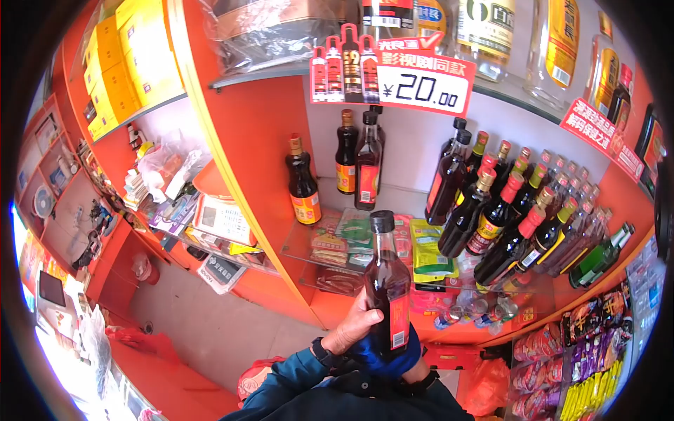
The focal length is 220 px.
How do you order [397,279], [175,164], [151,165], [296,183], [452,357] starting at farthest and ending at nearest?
[452,357] > [175,164] > [151,165] > [296,183] > [397,279]

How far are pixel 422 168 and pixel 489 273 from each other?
0.335 metres

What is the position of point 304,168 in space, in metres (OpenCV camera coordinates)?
(-0.081, -0.088, 0.431)

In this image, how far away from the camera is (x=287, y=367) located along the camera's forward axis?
31.5 centimetres

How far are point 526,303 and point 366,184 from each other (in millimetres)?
842

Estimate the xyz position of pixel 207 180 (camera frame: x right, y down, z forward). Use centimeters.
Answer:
(-39.8, -8.8, 53.7)

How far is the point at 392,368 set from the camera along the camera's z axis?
1.080 ft

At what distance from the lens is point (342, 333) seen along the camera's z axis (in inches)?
12.57

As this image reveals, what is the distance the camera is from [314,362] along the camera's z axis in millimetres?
312

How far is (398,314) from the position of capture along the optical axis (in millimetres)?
279

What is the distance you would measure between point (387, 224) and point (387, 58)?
18.7 centimetres

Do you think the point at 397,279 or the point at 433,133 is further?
the point at 433,133

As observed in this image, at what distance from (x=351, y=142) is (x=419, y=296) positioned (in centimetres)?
56.1

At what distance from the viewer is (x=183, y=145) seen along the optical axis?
2.191 ft

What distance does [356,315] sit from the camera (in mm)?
301

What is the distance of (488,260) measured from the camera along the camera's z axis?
1.252 ft

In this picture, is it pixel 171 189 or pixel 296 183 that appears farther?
pixel 171 189

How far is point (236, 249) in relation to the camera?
1.998 ft

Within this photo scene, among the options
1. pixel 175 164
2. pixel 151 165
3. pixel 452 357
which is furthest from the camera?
pixel 452 357

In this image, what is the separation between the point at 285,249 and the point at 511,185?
1.717 feet

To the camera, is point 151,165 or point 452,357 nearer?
point 151,165

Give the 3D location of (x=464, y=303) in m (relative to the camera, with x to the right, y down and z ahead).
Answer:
(0.449, 0.342, 0.655)

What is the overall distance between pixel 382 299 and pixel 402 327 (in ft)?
0.251
